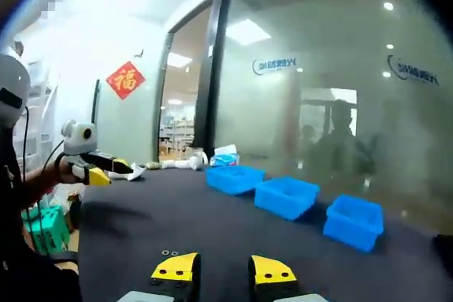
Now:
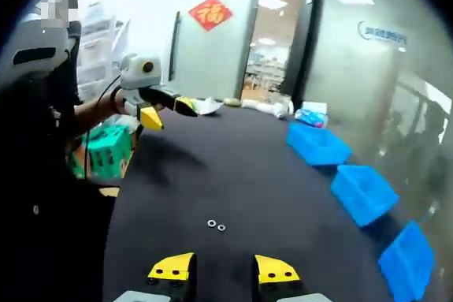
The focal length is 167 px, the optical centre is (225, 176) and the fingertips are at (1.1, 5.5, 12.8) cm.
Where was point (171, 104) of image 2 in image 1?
[109, 166]
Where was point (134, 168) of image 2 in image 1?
[89, 229]
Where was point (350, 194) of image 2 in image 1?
[275, 201]
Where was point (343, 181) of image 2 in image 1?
[264, 194]
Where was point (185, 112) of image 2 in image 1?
[123, 171]
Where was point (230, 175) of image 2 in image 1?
[170, 218]
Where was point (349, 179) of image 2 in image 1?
[269, 190]
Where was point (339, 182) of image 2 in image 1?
[260, 196]
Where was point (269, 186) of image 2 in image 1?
[203, 218]
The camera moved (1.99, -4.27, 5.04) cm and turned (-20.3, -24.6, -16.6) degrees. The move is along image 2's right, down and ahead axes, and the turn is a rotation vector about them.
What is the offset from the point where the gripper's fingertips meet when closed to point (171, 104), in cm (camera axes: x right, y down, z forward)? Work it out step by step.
Same point in image 1: (109, 166)
Lens distortion: too large to triangulate
Depth by eye ~ 27.7 cm
Right of the camera ~ -10.0 cm
Down from the camera ~ -13.4 cm
Offset = (right, down, depth) - fingertips = (-10.0, -13.4, 27.7) - (1.1, 5.5, 12.8) = (-11.1, -18.9, 14.9) cm
Between the fingers? no
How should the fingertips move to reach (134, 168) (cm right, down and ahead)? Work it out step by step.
Same point in image 1: (89, 229)
Lens distortion: too large to triangulate
Depth by eye ~ 25.0 cm
Right of the camera ~ -15.2 cm
Down from the camera ~ -1.4 cm
Offset = (right, down, depth) - fingertips = (-15.2, -1.4, 25.0) - (1.1, 5.5, 12.8) = (-16.3, -6.9, 12.2) cm
Between the fingers? no
